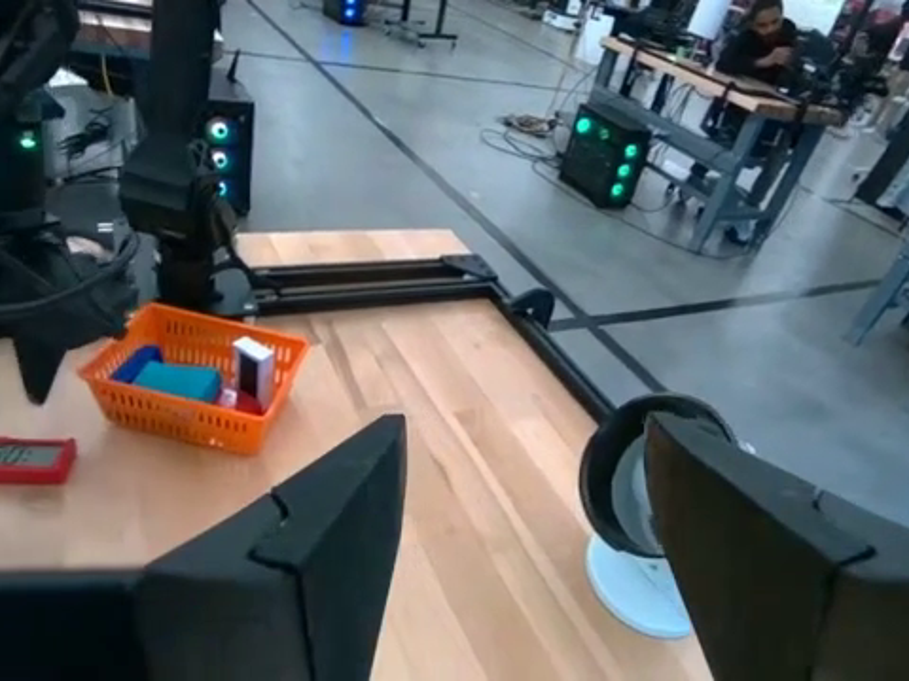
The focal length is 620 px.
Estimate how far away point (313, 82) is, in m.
4.342
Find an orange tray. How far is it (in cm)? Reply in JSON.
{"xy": [194, 337], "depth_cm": 56.4}
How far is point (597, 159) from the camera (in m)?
3.599
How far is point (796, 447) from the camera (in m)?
2.153
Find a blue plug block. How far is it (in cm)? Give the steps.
Pixel: (177, 379)
Edge pixels: (141, 371), (221, 387)
Size in the image = √((221 - 141)² + (387 - 371)²) = 82 px
Actual size ≈ 6.9 cm
Depth = focal length · actual size / size in the image = 620 · 6.9 / 82 = 52.2 cm
